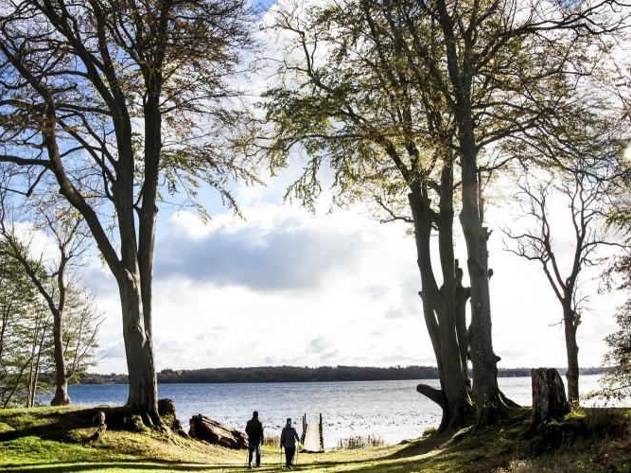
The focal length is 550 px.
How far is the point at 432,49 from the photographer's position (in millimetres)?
14016

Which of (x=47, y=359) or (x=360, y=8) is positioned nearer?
(x=360, y=8)

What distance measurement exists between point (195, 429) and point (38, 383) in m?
25.5

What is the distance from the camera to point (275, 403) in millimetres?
73320

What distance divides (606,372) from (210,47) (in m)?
16.6

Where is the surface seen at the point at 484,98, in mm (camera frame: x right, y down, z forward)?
(5497, -4479, 17922)

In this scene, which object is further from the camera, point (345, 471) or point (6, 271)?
point (6, 271)

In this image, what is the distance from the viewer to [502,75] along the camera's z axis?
1550 centimetres

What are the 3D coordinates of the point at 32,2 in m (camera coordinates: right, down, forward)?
(-8.25, -6.83, 15.71)

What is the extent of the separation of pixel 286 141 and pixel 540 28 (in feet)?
27.4

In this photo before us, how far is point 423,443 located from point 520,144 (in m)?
9.84

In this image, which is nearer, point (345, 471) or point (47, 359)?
point (345, 471)

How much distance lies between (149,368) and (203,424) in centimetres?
445

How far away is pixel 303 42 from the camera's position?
1926cm

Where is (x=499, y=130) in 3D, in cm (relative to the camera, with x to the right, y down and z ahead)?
(539, -313, 1623)

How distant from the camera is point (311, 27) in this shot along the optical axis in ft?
61.7

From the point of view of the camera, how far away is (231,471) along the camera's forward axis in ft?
44.7

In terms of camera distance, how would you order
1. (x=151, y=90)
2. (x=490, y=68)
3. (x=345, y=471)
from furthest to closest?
(x=151, y=90)
(x=490, y=68)
(x=345, y=471)

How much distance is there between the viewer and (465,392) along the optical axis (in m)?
17.9

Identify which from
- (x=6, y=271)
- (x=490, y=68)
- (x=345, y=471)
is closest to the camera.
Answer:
(x=345, y=471)

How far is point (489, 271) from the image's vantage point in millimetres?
16240

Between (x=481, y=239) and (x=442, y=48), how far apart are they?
523 centimetres

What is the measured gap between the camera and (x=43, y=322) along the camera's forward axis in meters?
37.8
